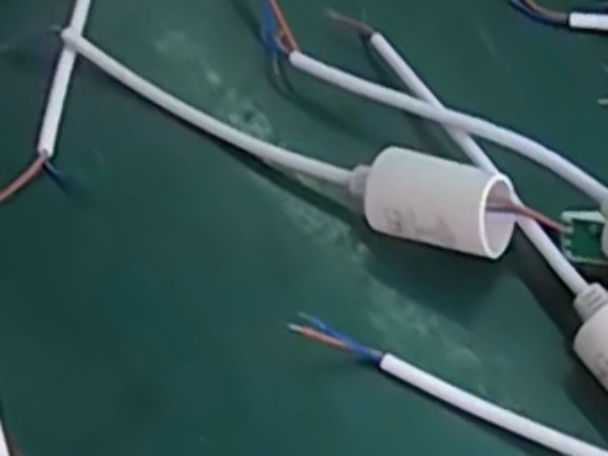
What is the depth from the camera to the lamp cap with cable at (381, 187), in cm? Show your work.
Edges: (65, 43), (514, 196)
Real size across the view ≈ 16.1 cm
Apparent size = √((514 - 65)² + (196 - 43)²) = 474 px
Focal length ≈ 1010 px
Distance = focal length × real size / apparent size = 1010 × 16.1 / 474 = 34.3 cm
